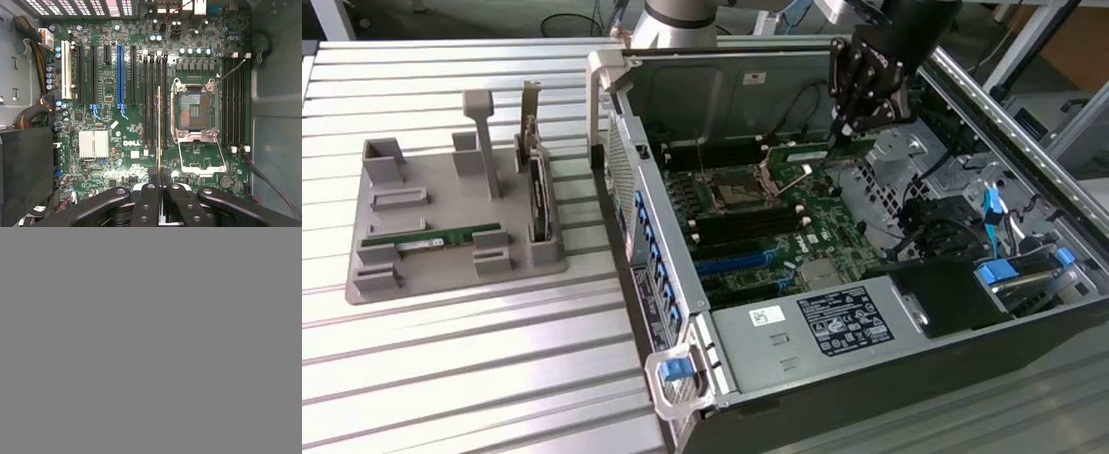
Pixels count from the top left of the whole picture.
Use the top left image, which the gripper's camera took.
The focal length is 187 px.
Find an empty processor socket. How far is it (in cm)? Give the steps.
Location: (196, 111)
Endpoints: (194, 84), (194, 139)
Size in pixels = 139 - 84 = 55 px
Physical size ≈ 8.7 cm
Distance from the camera = focal length × physical size / size in pixels = 187 × 8.7 / 55 = 29.6 cm
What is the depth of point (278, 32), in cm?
23.8
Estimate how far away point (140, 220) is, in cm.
7.4
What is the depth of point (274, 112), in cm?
24.8
